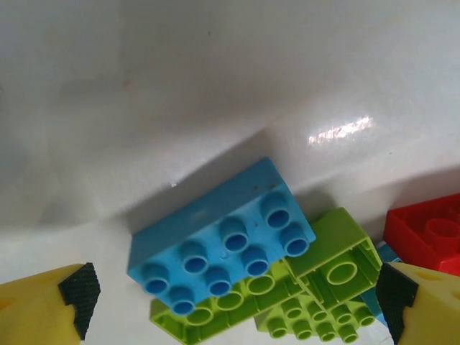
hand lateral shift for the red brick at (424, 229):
82 mm right.
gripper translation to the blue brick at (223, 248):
4 mm left / 9 mm up / 4 mm forward.
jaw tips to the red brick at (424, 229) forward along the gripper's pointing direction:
29 mm.
